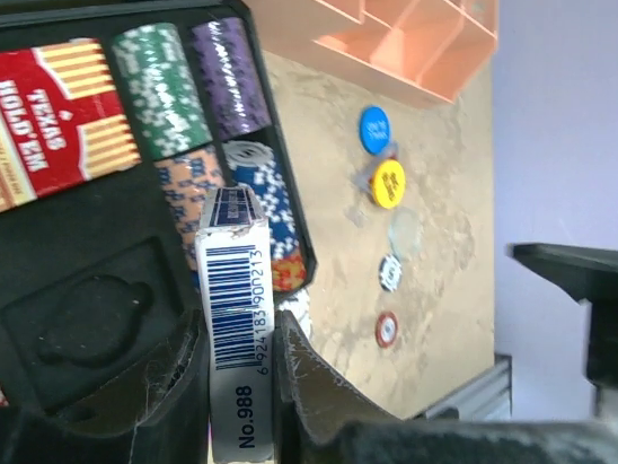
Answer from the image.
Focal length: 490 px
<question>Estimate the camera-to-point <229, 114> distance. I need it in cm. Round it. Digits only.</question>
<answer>30</answer>
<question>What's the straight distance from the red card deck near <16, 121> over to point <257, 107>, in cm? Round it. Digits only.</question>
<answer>14</answer>
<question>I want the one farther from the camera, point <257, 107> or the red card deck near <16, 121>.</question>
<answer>point <257, 107></answer>
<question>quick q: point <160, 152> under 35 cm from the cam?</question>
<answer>Yep</answer>
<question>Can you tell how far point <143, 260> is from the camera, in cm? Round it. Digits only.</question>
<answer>27</answer>
